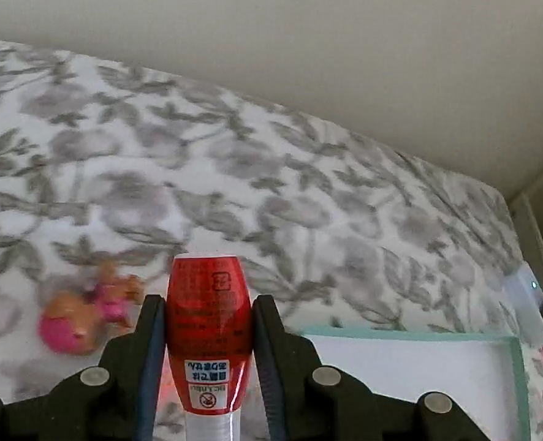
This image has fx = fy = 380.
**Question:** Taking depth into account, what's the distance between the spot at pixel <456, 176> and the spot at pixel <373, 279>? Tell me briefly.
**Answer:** Close to 0.283 meters.

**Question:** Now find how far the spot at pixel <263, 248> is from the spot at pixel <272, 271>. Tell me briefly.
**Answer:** Close to 0.021 meters.

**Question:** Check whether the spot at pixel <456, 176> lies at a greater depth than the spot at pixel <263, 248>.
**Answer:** yes

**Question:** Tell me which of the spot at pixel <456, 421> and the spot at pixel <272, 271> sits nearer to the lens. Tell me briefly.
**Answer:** The spot at pixel <456, 421>, by the look of it.

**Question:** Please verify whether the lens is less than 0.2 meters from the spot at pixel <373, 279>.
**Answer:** no

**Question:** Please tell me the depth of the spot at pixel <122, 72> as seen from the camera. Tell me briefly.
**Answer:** Roughly 0.381 meters from the viewpoint.

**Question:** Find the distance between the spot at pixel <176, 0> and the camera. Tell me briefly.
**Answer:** It's roughly 0.366 meters from the lens.

